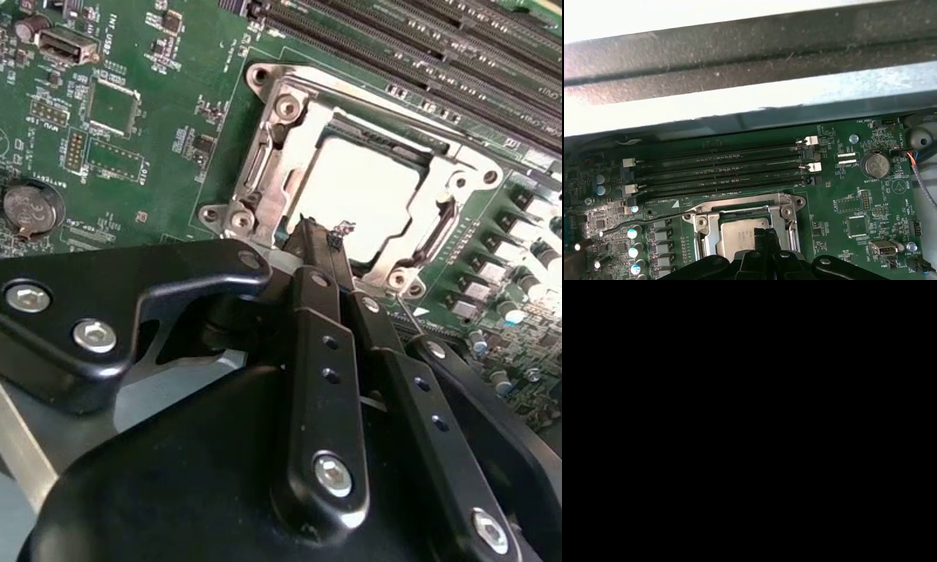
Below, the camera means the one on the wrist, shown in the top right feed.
how wide the round silver coin battery @ (874, 165) is in centimetres?
Answer: 2.1 cm
Find the distance between the round silver coin battery @ (874, 165) and the camera. Answer in centimetres.
Answer: 18.7 cm
